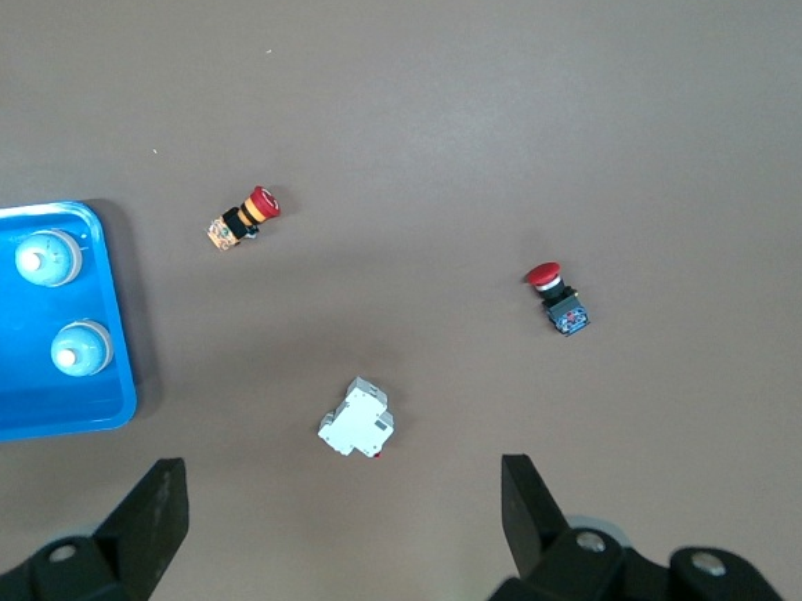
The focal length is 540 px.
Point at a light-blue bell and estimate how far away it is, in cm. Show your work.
Location: (49, 254)
Endpoints: (48, 231), (48, 286)
Size in the image = 286 - 231 = 55 px
Actual size ≈ 6.0 cm
Distance = focal length · actual size / size in the image = 540 · 6.0 / 55 = 58.9 cm
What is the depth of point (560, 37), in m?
0.562
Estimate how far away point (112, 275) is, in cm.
59.3
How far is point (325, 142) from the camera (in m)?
0.585
